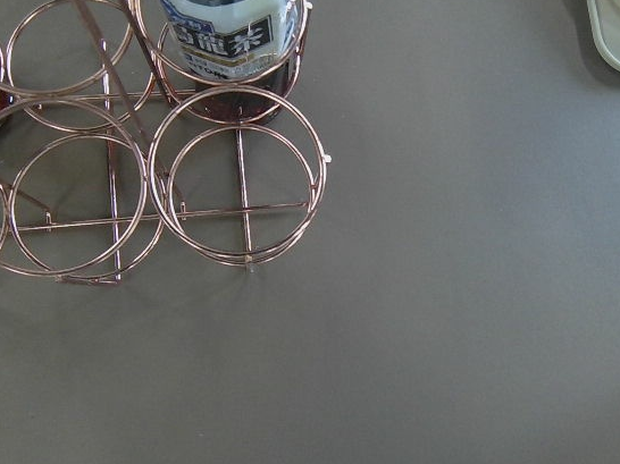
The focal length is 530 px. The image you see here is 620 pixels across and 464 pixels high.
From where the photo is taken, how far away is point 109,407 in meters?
0.35

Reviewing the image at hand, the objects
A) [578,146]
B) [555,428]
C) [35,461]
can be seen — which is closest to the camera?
[35,461]

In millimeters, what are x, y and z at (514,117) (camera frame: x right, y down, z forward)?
(159, -89, 405)

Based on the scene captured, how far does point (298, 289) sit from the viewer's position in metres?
0.37

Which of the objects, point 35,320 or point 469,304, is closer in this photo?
point 35,320

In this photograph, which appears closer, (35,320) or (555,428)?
(35,320)

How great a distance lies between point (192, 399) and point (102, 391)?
5.8 cm

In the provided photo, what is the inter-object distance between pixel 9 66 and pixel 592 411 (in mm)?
463

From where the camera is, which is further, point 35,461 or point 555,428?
point 555,428

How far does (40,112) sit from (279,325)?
22.2 cm

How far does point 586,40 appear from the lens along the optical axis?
16.56 inches

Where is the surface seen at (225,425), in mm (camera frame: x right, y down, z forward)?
(-56, 129, 354)

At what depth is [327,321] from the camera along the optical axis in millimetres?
370

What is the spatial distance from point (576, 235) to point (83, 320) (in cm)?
36.0

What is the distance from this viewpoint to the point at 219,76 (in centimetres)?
26.9

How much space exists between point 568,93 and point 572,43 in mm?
43

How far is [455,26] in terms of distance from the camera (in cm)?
41.0

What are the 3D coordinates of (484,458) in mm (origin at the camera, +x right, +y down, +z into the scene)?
(122, 160, 368)

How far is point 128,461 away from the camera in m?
0.34

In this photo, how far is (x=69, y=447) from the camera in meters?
0.34

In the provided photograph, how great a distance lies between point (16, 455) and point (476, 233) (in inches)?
13.55

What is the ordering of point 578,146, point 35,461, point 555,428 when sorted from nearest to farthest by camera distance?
point 35,461
point 555,428
point 578,146

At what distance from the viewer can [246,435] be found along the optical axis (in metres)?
0.35
